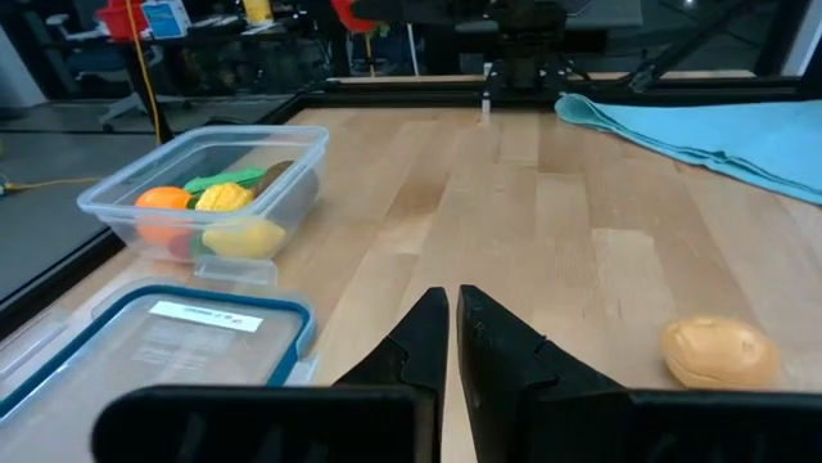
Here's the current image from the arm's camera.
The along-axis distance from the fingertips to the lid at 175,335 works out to 15.6cm.
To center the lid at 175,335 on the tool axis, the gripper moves 18.2cm left and 11.2cm down.
